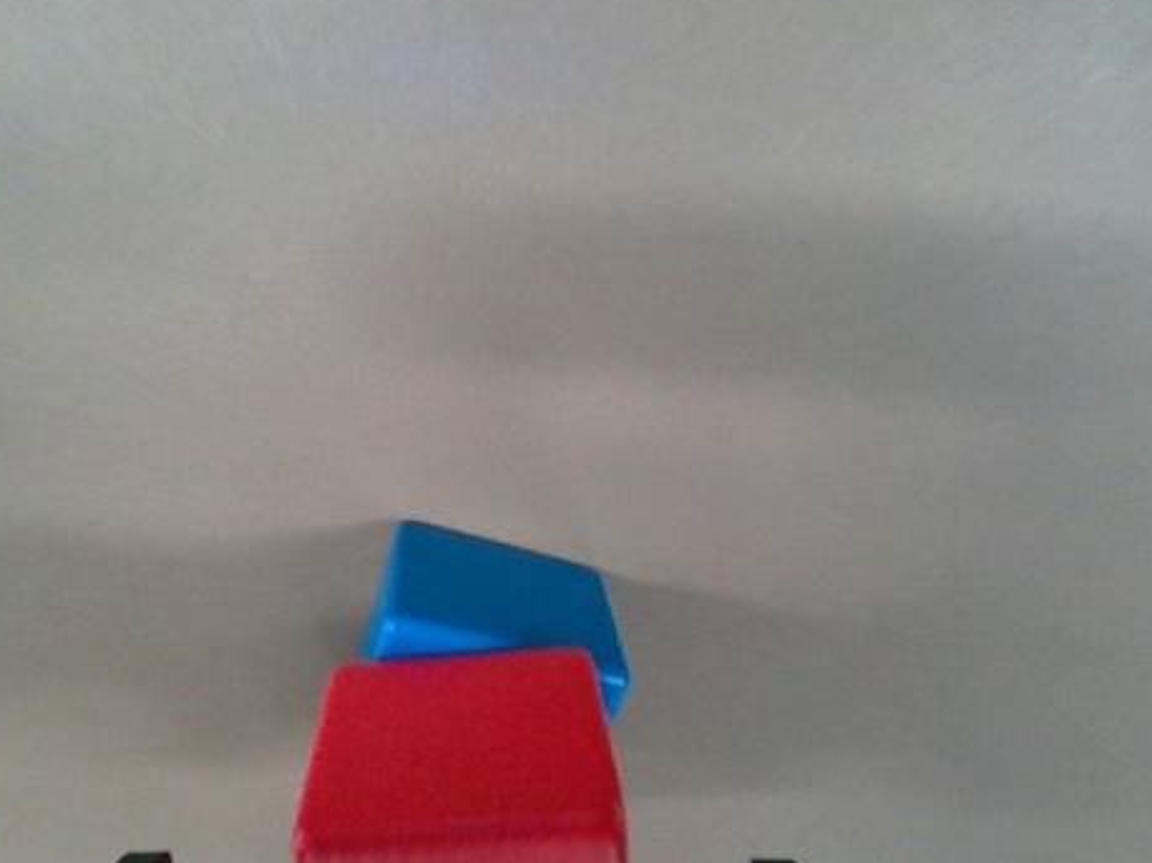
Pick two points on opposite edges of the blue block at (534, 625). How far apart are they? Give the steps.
Physical size ≈ 5.0 cm
Endpoints: (381, 586), (622, 648)
Apparent size = sqrt((622 - 381)^2 + (648 - 586)^2) = 249 px
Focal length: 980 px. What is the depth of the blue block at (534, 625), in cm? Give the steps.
Distance = focal length * physical size / apparent size = 980 * 5.0 / 249 = 19.7 cm
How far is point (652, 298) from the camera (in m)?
0.206
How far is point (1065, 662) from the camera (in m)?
0.245
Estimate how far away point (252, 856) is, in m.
0.256
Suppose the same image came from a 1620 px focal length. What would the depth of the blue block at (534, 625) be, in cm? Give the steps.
Distance = focal length * physical size / apparent size = 1620 * 5.0 / 249 = 32.5 cm
